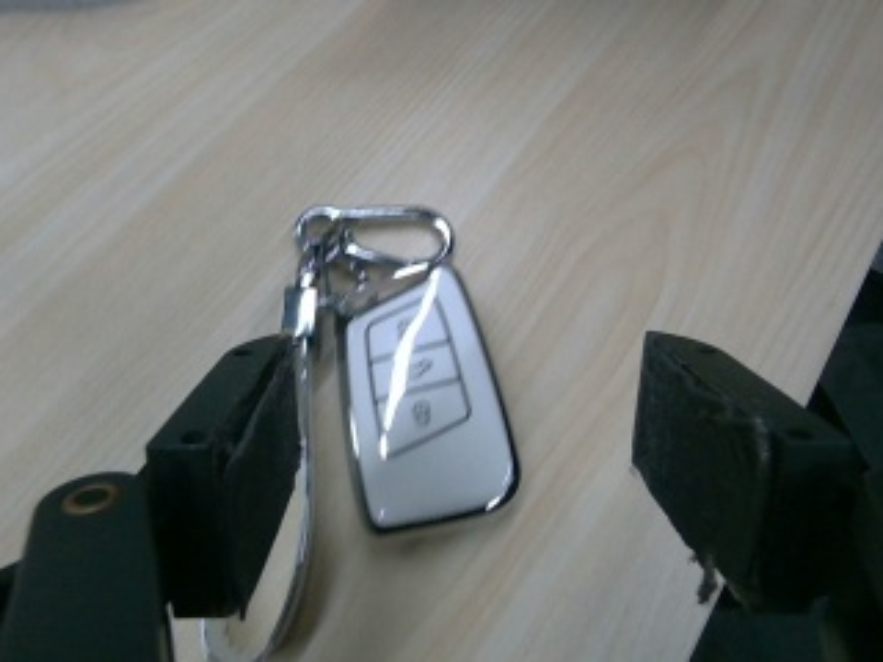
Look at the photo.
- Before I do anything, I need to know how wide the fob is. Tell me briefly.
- 3.6 centimetres wide.
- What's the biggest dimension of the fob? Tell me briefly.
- Maybe 5.7 centimetres.
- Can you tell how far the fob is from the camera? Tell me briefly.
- It's about 14.0 centimetres away.
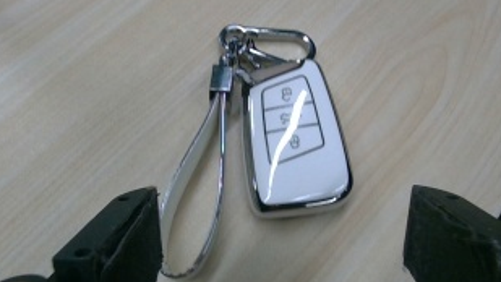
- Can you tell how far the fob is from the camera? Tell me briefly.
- It's about 13.6 centimetres away.
